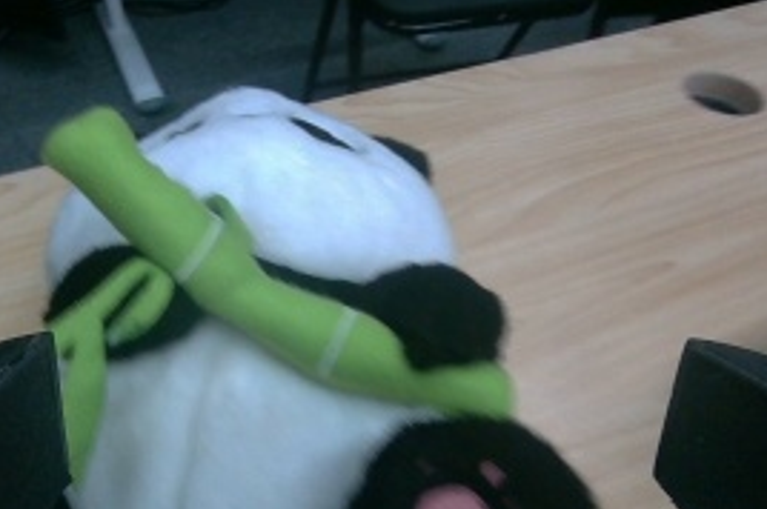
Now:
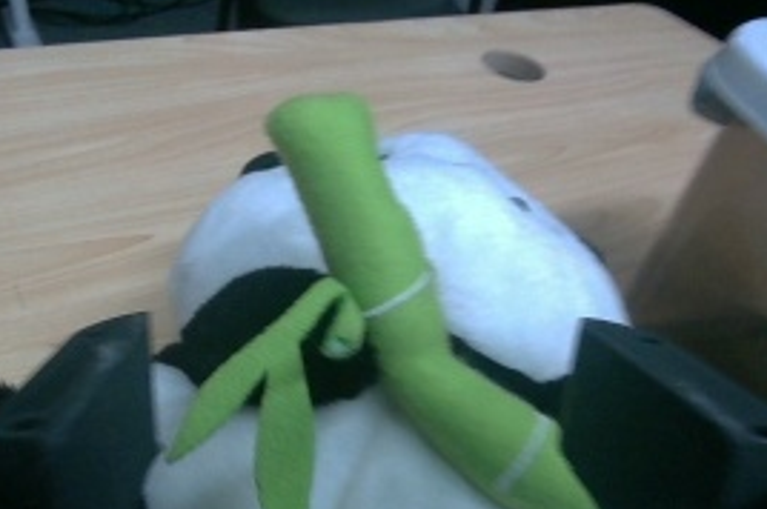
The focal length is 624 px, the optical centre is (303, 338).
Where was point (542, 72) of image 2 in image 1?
[762, 100]
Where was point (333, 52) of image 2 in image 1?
[512, 101]
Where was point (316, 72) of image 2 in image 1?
[498, 131]
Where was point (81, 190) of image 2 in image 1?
hidden
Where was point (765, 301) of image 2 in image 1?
out of view
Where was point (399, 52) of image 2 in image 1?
[586, 91]
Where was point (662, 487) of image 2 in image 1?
on the gripper
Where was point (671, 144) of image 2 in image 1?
out of view
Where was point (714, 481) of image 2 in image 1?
on the gripper
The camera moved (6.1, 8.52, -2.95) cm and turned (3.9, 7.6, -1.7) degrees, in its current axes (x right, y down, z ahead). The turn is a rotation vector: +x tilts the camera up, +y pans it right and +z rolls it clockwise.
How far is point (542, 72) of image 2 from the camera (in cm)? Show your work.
In image 1: (762, 100)
Lens distortion: small
Without the rotation = (762, 100) rotated by (-3.9, -7.6, 1.7) degrees = (643, 176)
Disparity in y = 176 - 72 = 104 px
Pixels from centre = 176 - 338 = -162 px
Depth = (focal length * move down - pixels from centre * move ahead) / disparity = (624 * 8.52 - (-162) * (-2.95)) / 104 = (5316.48 - 477.9) / 104 = 4838.58 / 104 = 46.5 cm
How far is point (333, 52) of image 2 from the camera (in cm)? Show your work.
In image 1: (512, 101)
Lens distortion: small
Without the rotation = (512, 101) rotated by (-3.9, -7.6, 1.7) degrees = (426, 160)
Disparity in y = 160 - 52 = 108 px
Pixels from centre = 160 - 338 = -178 px
Depth = (focal length * move down - pixels from centre * move ahead) / disparity = (624 * 8.52 - (-178) * (-2.95)) / 108 = (5316.48 - 525.1) / 108 = 4791.38 / 108 = 44.4 cm
